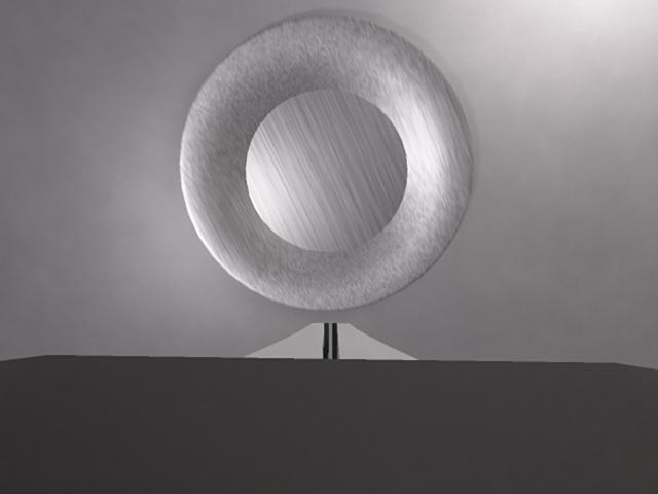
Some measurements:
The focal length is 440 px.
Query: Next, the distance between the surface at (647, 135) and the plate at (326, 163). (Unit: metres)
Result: About 0.262 m
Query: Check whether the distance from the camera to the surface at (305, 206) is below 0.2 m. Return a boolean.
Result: False
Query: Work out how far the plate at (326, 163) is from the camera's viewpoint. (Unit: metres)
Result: About 0.364 m
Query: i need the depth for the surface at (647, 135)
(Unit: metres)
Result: About 0.359 m
